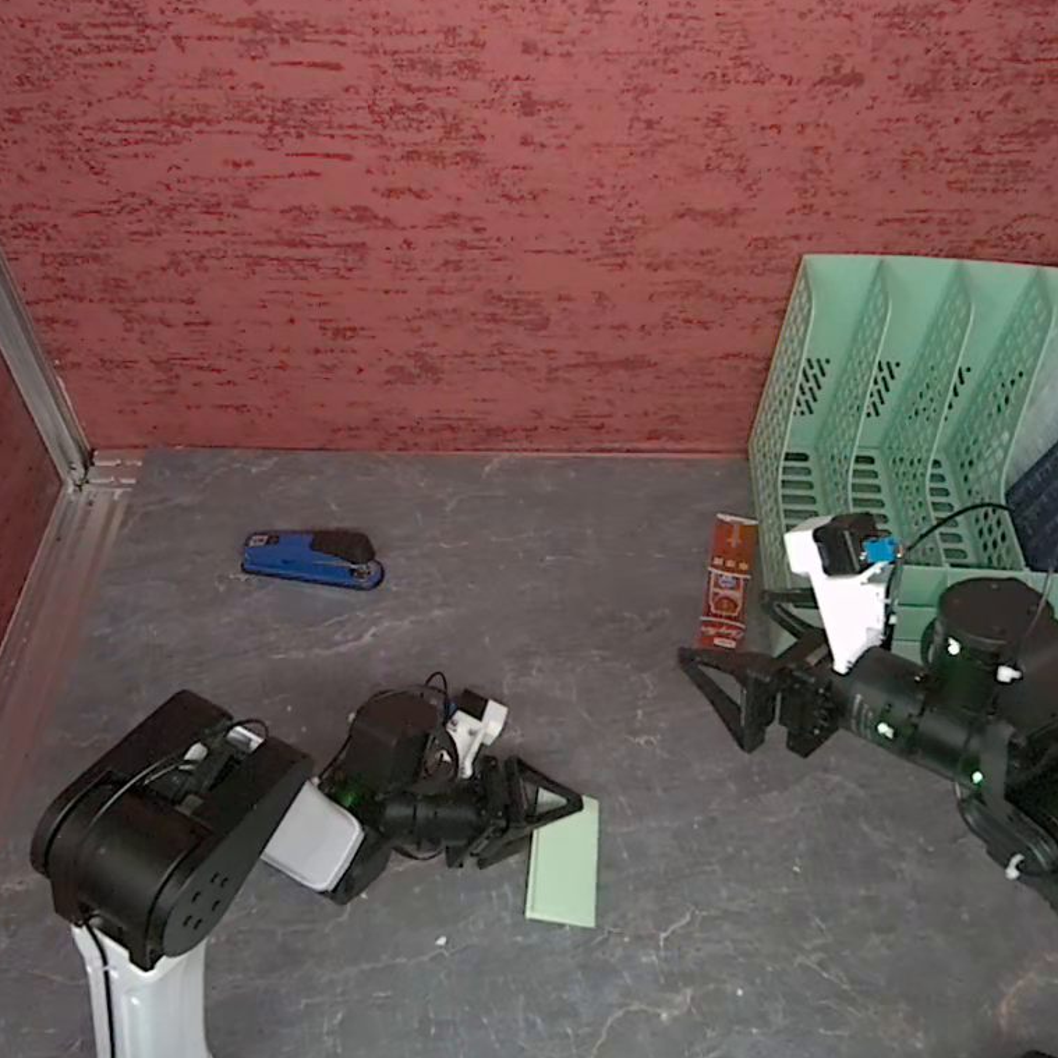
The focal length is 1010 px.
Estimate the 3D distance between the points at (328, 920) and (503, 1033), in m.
0.18
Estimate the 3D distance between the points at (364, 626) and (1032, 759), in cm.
68.5
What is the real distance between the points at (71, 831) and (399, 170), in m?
0.70
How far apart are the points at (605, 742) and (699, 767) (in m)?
0.09
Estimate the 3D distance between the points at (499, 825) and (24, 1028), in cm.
41.6
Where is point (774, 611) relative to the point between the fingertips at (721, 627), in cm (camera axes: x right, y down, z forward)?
4.3, -1.1, 2.1
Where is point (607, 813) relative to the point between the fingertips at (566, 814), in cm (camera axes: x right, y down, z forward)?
3.9, 0.7, 3.1
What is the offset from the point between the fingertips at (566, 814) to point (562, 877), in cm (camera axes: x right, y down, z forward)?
-0.5, 4.9, -2.4
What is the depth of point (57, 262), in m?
1.06
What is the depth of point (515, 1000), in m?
0.84
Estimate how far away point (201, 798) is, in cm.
58.4
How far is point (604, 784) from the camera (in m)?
0.96
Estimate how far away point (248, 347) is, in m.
1.16
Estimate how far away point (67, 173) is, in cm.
98.5
